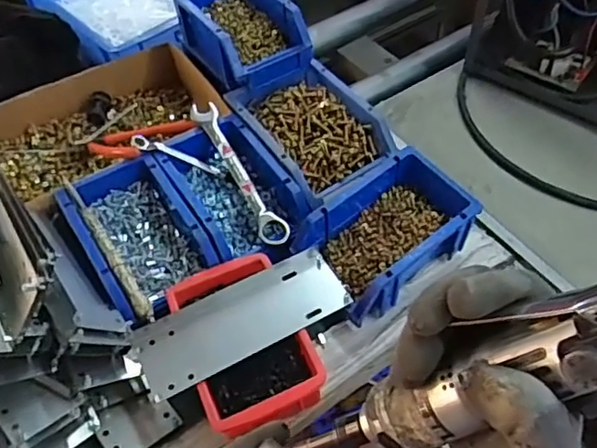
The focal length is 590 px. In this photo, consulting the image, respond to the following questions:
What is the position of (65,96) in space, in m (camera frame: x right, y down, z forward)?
(-0.282, -0.155, 0.729)

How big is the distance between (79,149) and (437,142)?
0.438m

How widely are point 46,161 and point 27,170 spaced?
0.073 ft

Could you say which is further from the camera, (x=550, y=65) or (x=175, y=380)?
(x=550, y=65)

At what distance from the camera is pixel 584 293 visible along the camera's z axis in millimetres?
241

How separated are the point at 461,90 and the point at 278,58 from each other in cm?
27.3

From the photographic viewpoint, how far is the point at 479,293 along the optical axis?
0.257m

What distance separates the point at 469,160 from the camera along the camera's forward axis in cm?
71.2

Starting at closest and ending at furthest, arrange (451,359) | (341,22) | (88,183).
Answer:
(451,359), (88,183), (341,22)

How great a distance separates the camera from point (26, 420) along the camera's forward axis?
47.2 centimetres

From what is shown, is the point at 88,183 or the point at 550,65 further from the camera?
the point at 550,65

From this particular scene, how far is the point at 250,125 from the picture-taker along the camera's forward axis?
0.635 m

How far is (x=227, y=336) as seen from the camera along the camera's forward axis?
19.65 inches

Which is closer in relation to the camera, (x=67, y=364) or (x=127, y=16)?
(x=67, y=364)

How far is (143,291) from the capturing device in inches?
22.11

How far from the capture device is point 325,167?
0.618 meters

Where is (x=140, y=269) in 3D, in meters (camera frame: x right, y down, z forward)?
(-0.152, 0.044, 0.574)

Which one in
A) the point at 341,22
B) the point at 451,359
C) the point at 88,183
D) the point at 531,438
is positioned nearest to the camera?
the point at 531,438

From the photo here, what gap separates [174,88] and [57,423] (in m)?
0.453

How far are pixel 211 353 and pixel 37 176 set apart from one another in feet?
1.103

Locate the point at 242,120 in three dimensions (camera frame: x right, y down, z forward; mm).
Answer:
(-60, -113, 641)

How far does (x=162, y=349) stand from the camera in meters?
0.496

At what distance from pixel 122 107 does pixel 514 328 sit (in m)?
0.617
